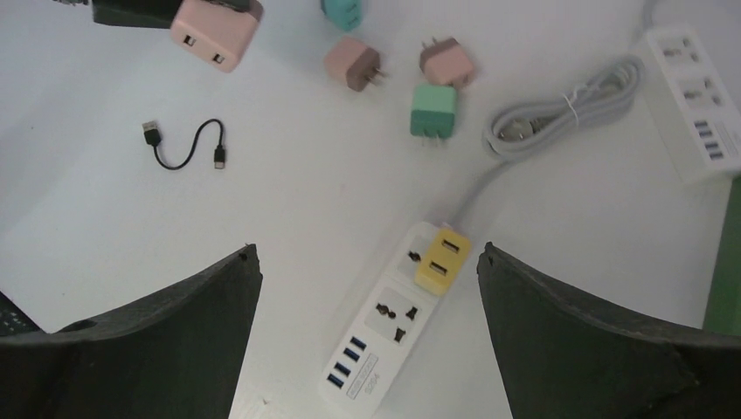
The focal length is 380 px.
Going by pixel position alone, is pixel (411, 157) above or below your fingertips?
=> In the picture, pixel (411, 157) is above the fingertips.
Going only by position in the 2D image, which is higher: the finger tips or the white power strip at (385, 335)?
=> The finger tips are higher in the 2D image.
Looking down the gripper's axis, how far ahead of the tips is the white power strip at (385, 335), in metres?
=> Along the tool axis, the white power strip at (385, 335) sits beyond the tool tip by 0.024 m.
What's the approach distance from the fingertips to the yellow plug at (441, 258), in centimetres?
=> To be level with the yellow plug at (441, 258), the gripper must still advance 5.6 cm.
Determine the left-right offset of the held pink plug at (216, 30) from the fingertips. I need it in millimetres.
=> The lateral offset of the held pink plug at (216, 30) from the gripper fingertips is 92 mm left.
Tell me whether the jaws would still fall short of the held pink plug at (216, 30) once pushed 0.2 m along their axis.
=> No
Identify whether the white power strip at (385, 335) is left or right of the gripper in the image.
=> In this image, the white power strip at (385, 335) sits on the gripper's right.
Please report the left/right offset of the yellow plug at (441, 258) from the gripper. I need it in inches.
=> Compared with the fingertips, the yellow plug at (441, 258) sits off to the side by 1.9 in right.
